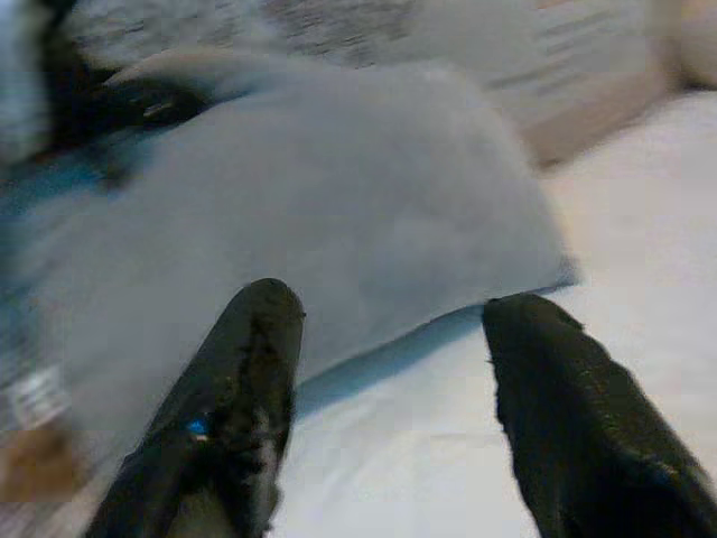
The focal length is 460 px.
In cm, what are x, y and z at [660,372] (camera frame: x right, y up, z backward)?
(21.6, -7.7, -31.9)

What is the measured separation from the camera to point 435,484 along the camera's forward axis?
10.49 inches

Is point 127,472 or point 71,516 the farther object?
point 71,516

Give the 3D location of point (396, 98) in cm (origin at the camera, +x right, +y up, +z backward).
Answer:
(2.9, 12.3, -33.1)

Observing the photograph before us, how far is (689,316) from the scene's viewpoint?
0.36m

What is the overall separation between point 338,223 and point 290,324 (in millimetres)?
207

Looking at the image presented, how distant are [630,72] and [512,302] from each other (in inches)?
33.77

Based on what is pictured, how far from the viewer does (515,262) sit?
1.220ft

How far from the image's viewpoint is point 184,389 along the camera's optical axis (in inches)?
2.55

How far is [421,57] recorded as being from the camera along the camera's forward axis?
446 millimetres

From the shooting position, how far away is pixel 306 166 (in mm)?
294

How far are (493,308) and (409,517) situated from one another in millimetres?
202

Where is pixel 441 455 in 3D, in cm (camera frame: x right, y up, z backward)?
(5.3, -11.9, -28.2)

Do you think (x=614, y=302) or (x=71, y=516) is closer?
(x=71, y=516)

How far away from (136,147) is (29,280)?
0.317 feet

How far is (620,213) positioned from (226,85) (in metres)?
0.44

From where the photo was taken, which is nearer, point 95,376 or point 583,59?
point 95,376

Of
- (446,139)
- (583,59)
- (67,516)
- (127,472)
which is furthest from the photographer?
(583,59)

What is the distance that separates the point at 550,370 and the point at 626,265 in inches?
16.61

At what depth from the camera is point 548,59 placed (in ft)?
1.84

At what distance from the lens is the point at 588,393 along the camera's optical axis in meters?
0.06

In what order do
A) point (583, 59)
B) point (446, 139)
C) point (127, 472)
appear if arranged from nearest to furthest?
point (127, 472) → point (446, 139) → point (583, 59)

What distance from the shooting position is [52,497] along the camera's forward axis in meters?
0.25
